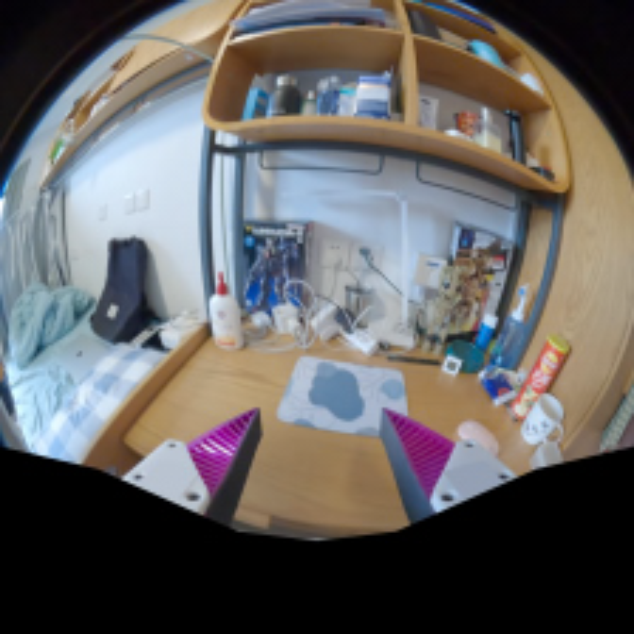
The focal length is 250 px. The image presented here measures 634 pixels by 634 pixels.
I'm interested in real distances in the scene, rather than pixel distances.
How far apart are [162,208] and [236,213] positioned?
0.38 metres

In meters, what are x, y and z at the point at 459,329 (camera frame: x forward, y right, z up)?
(0.687, 0.447, -0.042)

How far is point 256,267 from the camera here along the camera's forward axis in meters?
0.72

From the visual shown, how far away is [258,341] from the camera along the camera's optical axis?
68.0cm

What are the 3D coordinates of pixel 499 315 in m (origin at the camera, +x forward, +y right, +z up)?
(0.661, 0.607, 0.002)

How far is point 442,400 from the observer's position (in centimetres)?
49.8

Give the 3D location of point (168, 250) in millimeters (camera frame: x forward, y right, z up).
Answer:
(843, -602, 265)

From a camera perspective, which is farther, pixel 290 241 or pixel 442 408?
pixel 290 241

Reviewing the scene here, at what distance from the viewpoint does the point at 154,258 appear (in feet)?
2.86

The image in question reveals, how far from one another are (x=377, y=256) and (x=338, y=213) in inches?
6.83

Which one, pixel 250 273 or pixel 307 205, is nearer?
pixel 307 205

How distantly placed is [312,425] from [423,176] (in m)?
0.70

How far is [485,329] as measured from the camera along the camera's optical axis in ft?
2.04

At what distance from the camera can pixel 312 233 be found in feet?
2.35

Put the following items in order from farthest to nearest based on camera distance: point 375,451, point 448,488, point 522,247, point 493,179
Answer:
point 522,247 → point 493,179 → point 375,451 → point 448,488

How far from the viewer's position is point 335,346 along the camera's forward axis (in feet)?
2.21

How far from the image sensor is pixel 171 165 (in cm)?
67.7

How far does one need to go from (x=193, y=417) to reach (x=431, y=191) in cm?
82.9

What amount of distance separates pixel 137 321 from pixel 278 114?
948mm

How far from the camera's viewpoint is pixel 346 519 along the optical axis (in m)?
0.27

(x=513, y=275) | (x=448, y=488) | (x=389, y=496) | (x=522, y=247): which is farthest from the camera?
(x=513, y=275)

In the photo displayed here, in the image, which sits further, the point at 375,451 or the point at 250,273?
the point at 250,273

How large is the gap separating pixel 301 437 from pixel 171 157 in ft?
3.31
